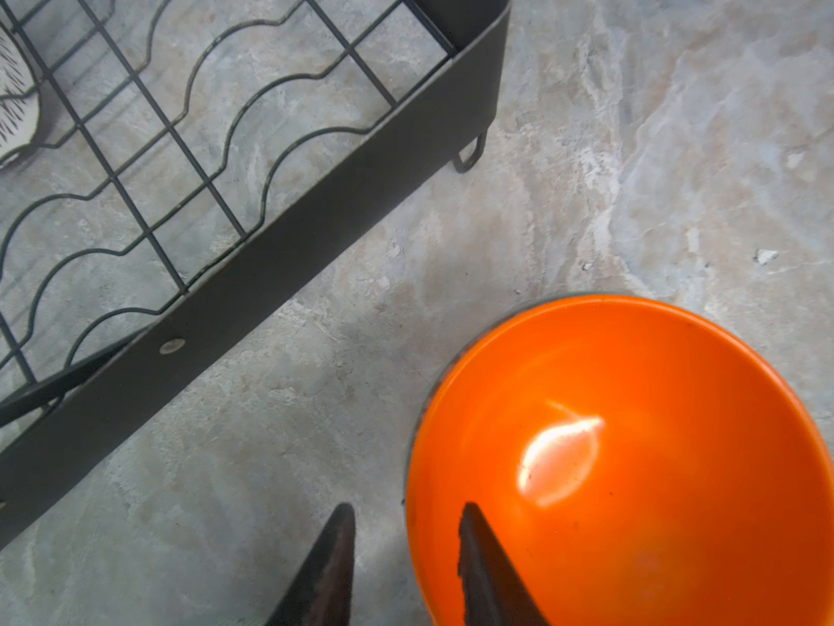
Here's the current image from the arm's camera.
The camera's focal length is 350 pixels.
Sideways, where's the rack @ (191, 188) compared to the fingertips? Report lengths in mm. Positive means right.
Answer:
-117
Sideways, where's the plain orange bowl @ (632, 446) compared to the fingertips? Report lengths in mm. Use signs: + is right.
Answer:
+86
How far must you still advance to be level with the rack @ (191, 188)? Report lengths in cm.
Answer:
14.4
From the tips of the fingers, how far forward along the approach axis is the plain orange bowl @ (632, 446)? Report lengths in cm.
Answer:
3.6
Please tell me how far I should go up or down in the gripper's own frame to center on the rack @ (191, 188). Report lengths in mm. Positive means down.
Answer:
-62
